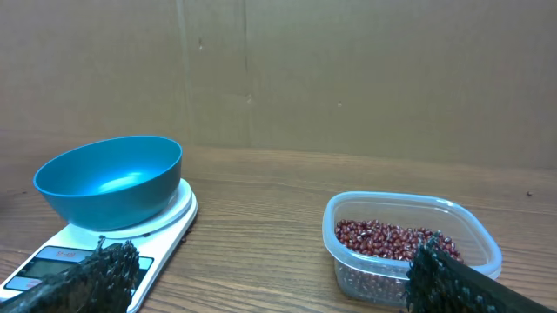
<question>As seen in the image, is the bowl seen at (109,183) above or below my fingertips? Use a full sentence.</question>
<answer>In the image, the bowl seen at (109,183) is above the fingertips.</answer>
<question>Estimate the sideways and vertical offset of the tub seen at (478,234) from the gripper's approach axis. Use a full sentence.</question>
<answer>The in-plane displacement from the gripper axis to the tub seen at (478,234) amounts to 0.202 meters to the right and 0.117 meters down.</answer>
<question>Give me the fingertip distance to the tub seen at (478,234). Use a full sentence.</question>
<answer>The Euclidean distance from the gripper fingertips to the tub seen at (478,234) is 0.278 meters.</answer>
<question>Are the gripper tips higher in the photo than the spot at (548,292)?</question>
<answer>Yes.</answer>
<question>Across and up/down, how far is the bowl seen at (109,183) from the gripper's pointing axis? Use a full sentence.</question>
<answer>Aligning the claw with the bowl seen at (109,183) in the gripper's own frame takes 0.248 meters to the left and 0.139 meters down.</answer>
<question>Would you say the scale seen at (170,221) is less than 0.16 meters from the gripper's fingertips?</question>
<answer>no</answer>
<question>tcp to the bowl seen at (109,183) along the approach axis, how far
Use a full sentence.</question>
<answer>The fingertips would draw level with the bowl seen at (109,183) after a forward move of 0.286 meters.</answer>
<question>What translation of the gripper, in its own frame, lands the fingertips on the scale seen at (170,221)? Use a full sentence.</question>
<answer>Using the gripper's own axes, the move from the fingertips to the scale seen at (170,221) is 0.136 meters to the left, 0.154 meters down and 0.218 meters forward.</answer>
